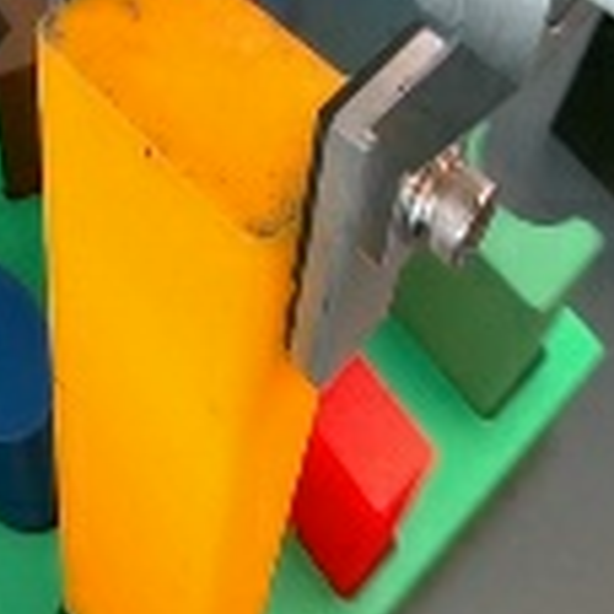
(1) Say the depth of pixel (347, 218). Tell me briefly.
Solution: I'd say 0.12 m.
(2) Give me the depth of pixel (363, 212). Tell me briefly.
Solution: I'd say 0.12 m.
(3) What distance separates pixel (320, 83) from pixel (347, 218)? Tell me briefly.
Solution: Roughly 0.03 m.
